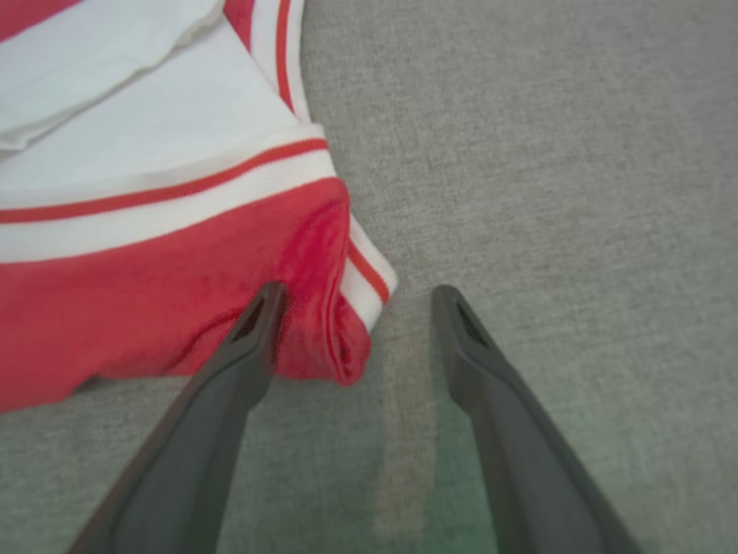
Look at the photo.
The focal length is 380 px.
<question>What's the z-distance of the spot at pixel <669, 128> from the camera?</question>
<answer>Depth: 122 mm.</answer>
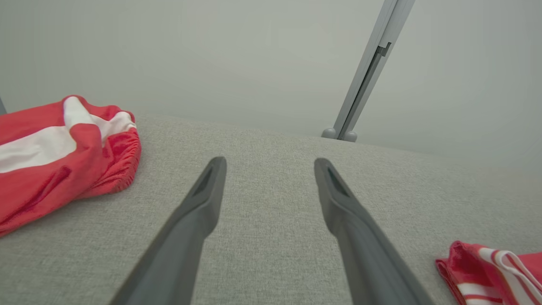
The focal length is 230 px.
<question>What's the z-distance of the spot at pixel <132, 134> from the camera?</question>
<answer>Depth: 252 mm.</answer>
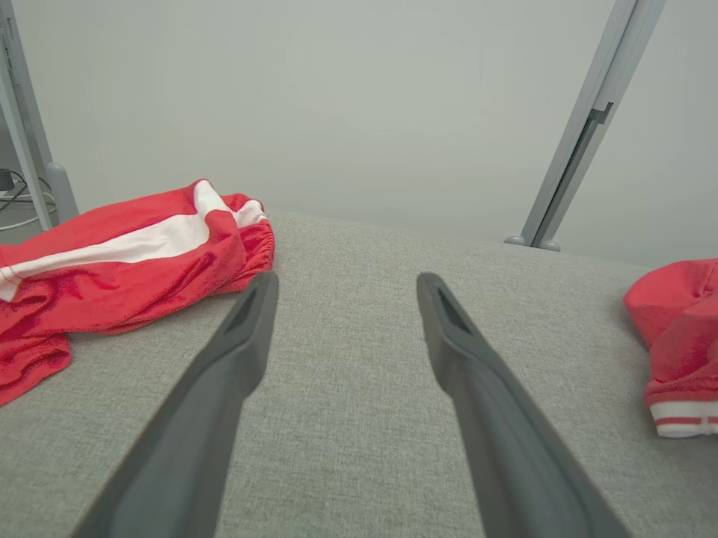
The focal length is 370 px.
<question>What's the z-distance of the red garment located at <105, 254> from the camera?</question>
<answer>Depth: 263 mm.</answer>
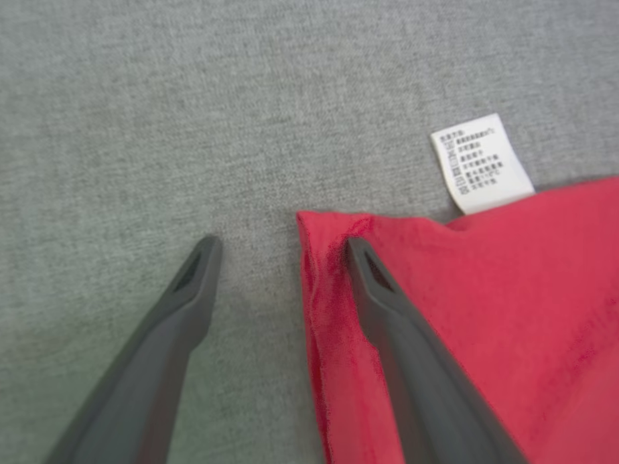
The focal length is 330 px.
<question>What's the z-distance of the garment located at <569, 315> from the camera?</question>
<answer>Depth: 112 mm.</answer>
